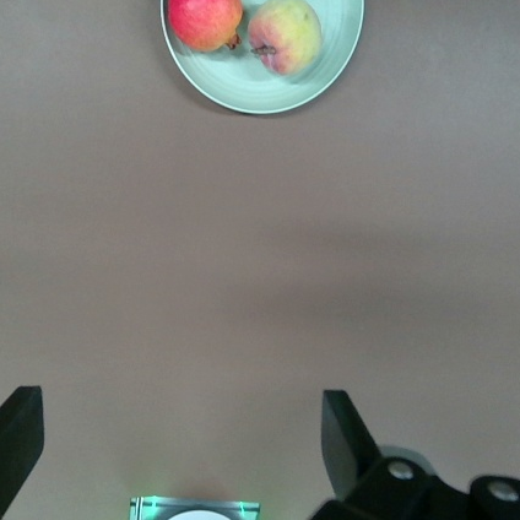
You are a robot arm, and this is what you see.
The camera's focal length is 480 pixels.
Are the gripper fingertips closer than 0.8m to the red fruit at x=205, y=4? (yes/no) yes
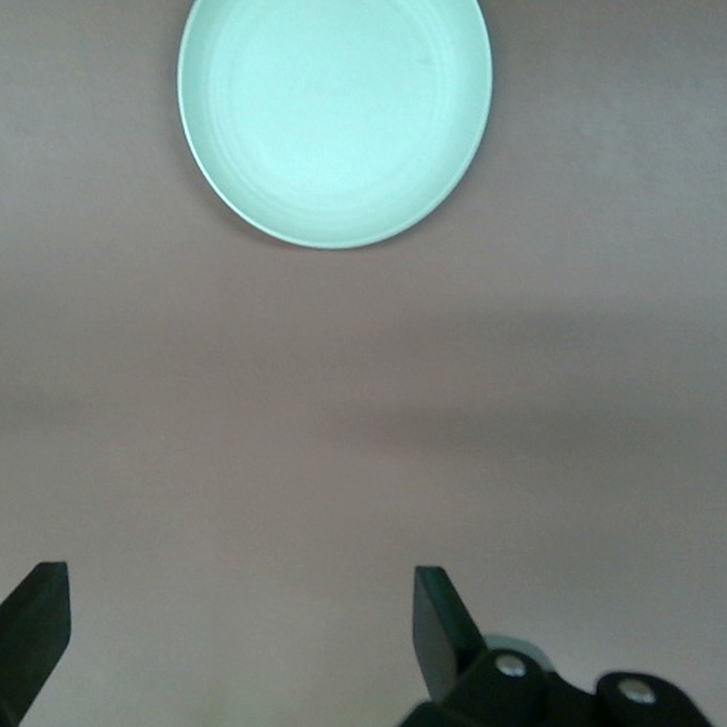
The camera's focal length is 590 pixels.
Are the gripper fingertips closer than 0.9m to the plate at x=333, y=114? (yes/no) yes
